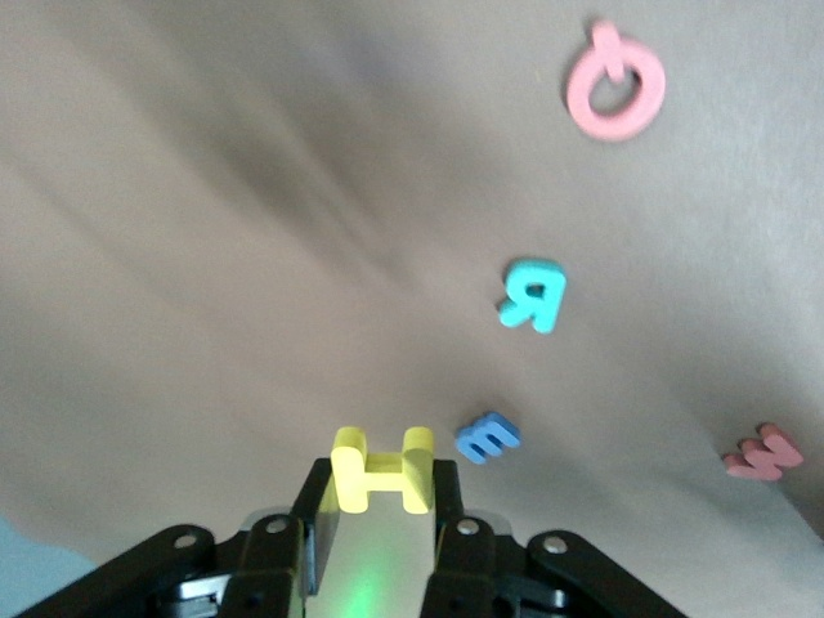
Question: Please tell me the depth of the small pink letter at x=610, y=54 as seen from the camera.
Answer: Approximately 17.1 cm.

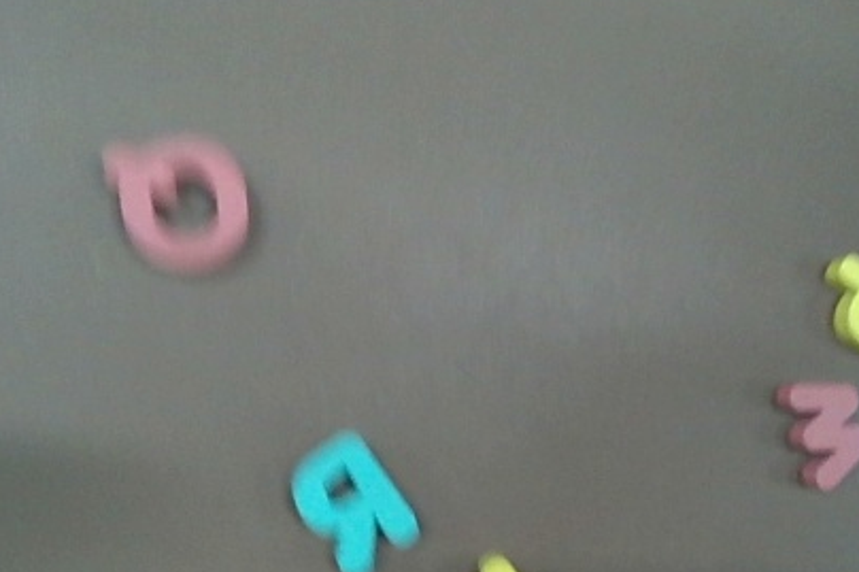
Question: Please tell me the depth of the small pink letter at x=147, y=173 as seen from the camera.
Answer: Approximately 21.9 cm.

